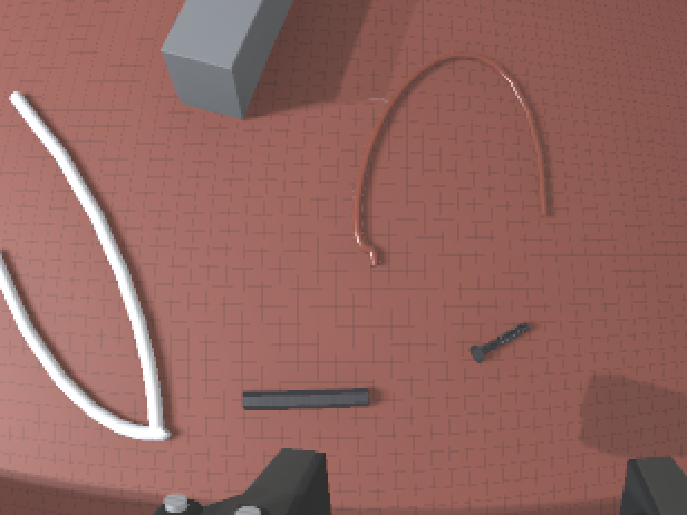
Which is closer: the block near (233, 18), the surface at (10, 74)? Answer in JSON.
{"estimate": "block near (233, 18)"}
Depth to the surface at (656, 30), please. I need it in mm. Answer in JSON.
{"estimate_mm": 317}
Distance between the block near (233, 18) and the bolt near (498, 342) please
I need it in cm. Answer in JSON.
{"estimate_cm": 19.1}
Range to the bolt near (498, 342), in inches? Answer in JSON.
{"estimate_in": 10.5}
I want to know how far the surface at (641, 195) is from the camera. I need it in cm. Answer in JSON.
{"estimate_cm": 29.3}
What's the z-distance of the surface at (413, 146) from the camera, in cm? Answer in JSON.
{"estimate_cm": 29.0}
